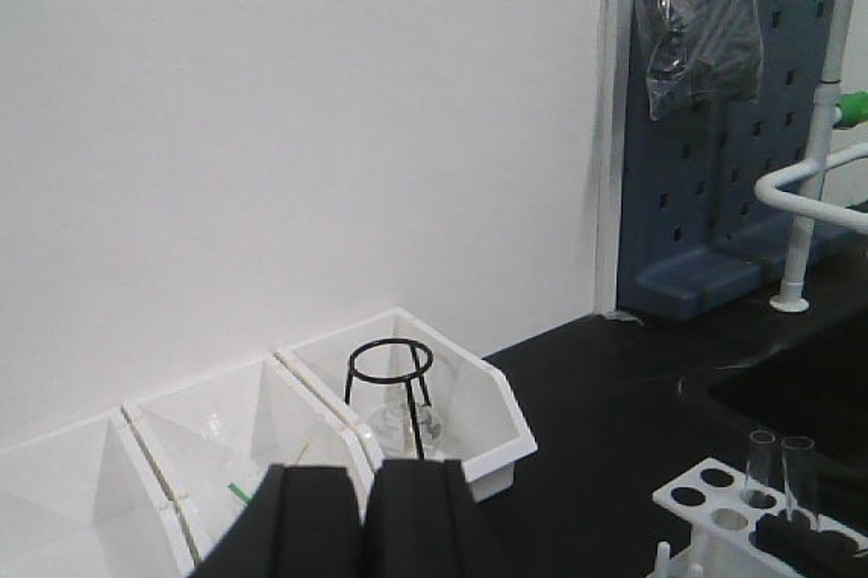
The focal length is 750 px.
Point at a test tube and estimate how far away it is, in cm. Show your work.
Location: (796, 447)
Endpoints: (797, 435), (804, 521)
Size in the image = sqrt((804 - 797)^2 + (521 - 435)^2) = 86 px
True size: about 5.7 cm
Distance from the camera = focal length * true size / size in the image = 750 * 5.7 / 86 = 49.7 cm
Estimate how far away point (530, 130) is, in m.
0.86
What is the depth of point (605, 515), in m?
0.70
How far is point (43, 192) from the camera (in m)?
0.63
